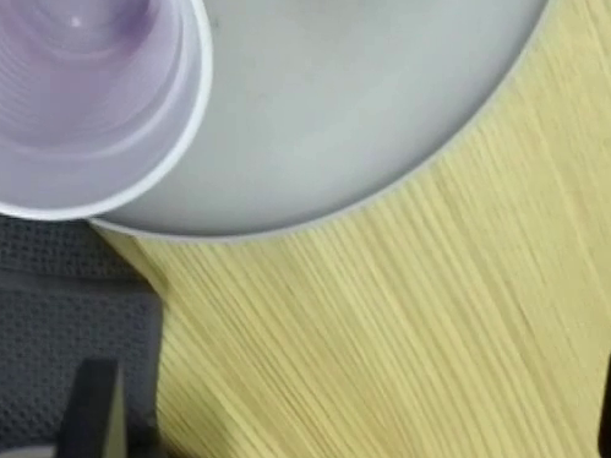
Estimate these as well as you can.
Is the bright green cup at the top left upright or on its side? The cup at the top left isn't bright green but a translucent pale purple, and its open top is facing the camera.
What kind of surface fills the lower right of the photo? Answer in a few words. Light yellowish wood-grain surface
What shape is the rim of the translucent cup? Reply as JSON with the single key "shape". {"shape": "round"}
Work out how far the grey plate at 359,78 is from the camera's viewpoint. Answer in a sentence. From where the picture was taken, the grey plate at 359,78 is about 0.372m away.
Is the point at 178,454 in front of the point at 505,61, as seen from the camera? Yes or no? no
